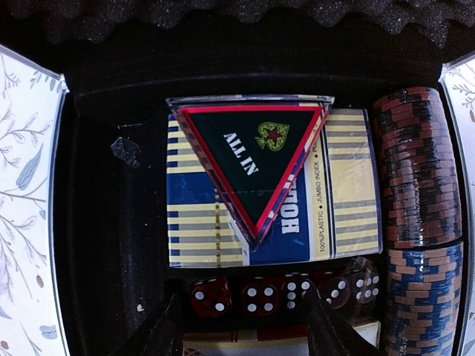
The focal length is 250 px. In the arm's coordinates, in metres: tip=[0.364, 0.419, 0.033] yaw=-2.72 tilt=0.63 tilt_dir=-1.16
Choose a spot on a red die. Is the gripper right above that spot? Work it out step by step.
Red die: at (211, 300)
Going straight down, the gripper lands at: (242, 304)
Error right in the picture ≈ -0.013 m
Error up in the picture ≈ 0.001 m
Picture right, in the arm's axes = (cos(yaw), sin(yaw)) = (cos(-2.72), sin(-2.72)) = (-0.912, -0.409)
Picture up, in the arm's axes = (-sin(yaw), cos(yaw)) = (0.409, -0.912)
Move = error right × picture right + error up × picture up = -0.013 × (-0.912, -0.409) + 0.001 × (0.409, -0.912) = (0.012, 0.004) m
Goal = tip + move = (0.364, 0.419) + (0.012, 0.004) = (0.376, 0.423) m
Distance to move = √(0.012² + 0.004²) = 0.013 m
Lined up (within 0.02 m)? 0.013 < 0.02, so yes
